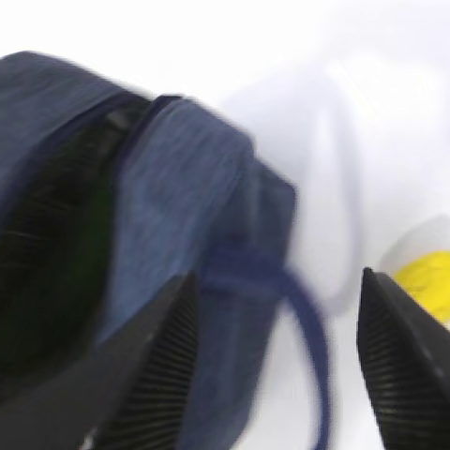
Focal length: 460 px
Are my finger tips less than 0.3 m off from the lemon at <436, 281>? Yes.
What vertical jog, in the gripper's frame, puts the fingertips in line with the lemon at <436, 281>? Down by 0.099 m.
